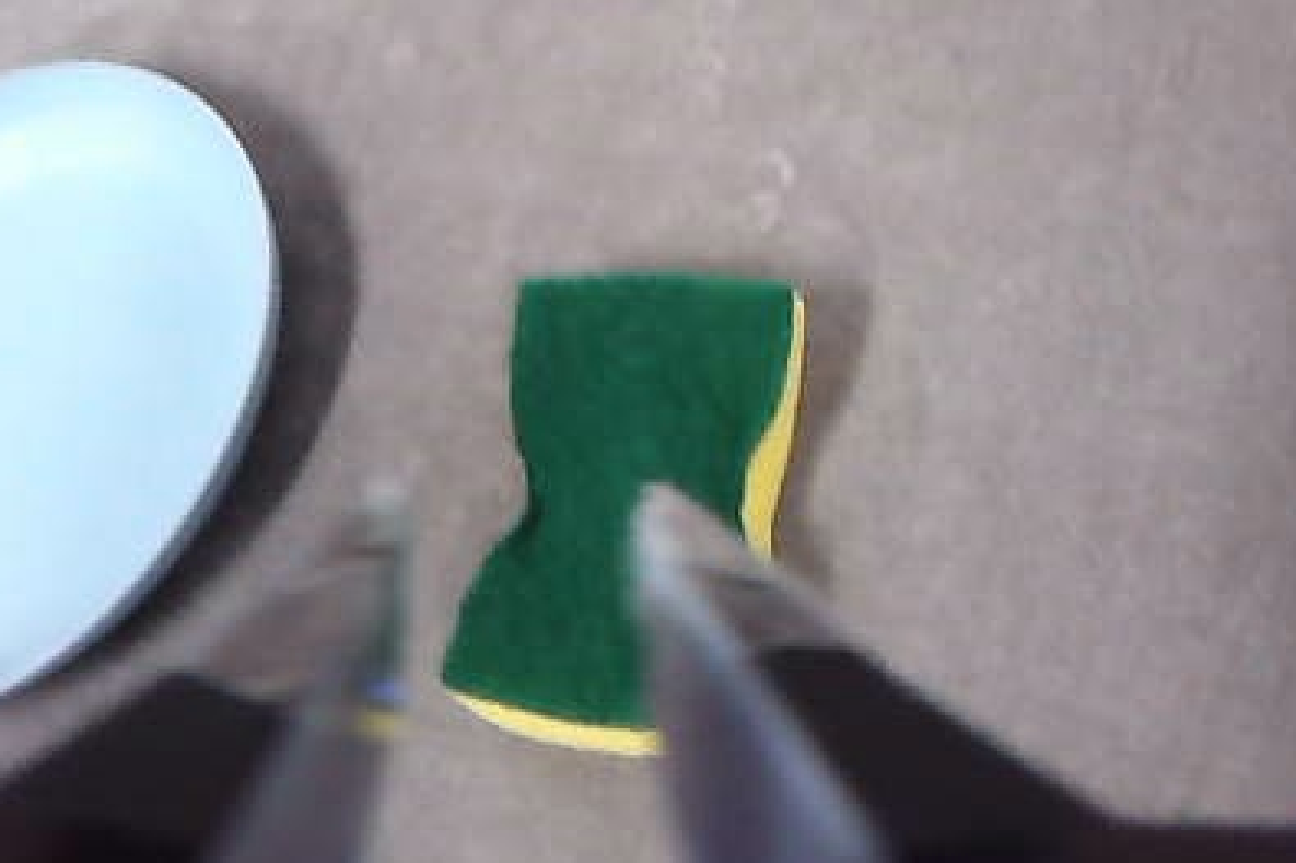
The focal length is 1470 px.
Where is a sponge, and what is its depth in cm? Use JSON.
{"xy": [648, 375], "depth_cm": 32.7}
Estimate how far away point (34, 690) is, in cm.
39.6
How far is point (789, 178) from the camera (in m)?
0.376
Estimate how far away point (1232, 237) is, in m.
0.326
